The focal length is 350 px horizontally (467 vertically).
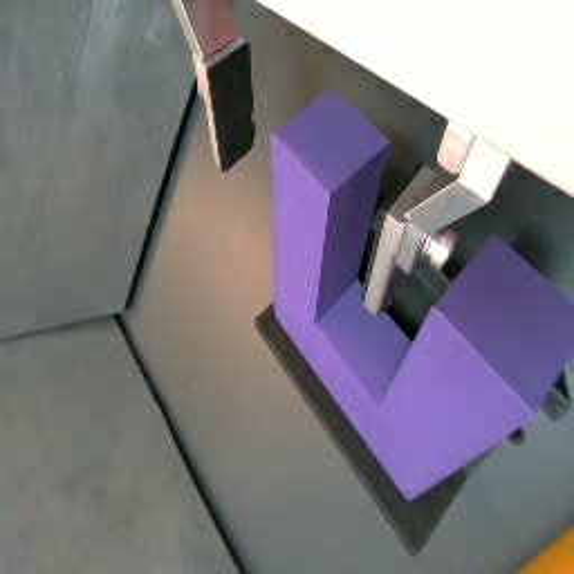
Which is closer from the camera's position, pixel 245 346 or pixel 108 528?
pixel 245 346

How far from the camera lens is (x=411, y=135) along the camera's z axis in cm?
18.5

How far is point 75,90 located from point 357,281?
0.248 meters

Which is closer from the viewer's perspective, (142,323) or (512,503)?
(512,503)

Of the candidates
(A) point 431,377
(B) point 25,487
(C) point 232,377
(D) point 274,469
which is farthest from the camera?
(B) point 25,487

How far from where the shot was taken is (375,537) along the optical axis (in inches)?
8.21

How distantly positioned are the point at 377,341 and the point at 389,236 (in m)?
0.057

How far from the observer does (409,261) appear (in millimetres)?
111

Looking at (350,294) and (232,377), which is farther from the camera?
(232,377)

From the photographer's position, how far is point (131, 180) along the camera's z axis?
0.297 meters

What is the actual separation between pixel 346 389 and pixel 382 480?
0.039 m

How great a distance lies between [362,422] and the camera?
168mm

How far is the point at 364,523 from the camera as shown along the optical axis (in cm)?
21.3

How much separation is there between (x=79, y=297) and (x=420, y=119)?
1.048ft

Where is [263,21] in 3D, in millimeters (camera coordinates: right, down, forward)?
(-12, -136, 237)

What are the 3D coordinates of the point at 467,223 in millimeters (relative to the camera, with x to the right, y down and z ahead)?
(92, -23, 171)

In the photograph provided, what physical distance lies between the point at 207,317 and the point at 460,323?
0.222 metres

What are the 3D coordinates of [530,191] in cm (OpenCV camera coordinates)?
(11.2, -3.2, 15.5)

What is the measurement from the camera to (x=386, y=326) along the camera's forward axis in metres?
0.163

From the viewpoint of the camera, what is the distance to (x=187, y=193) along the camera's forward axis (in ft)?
0.958

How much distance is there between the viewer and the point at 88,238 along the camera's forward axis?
31.6 cm

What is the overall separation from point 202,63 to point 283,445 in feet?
0.627

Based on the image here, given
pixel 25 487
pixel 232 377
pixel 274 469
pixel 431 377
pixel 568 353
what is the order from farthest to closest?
pixel 25 487 > pixel 232 377 > pixel 274 469 > pixel 431 377 > pixel 568 353
